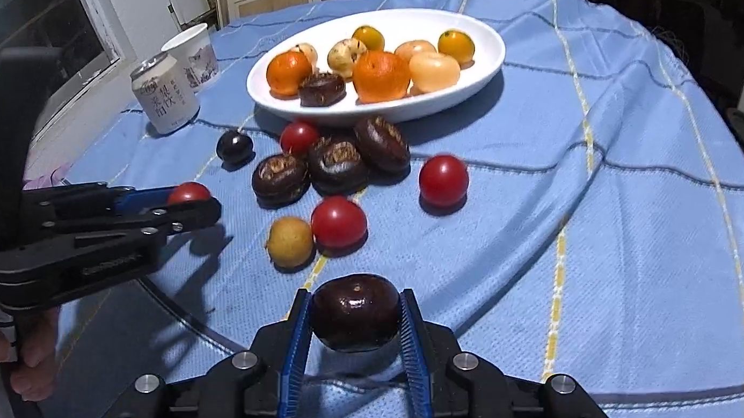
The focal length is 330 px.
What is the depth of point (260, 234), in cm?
21.4
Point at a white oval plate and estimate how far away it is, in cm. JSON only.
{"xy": [400, 25], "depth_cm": 36.5}
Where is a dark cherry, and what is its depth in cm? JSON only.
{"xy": [355, 310], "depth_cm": 10.1}
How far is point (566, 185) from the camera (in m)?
0.166
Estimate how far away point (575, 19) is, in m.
0.363
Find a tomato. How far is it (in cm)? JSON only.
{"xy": [337, 221], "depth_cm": 17.8}
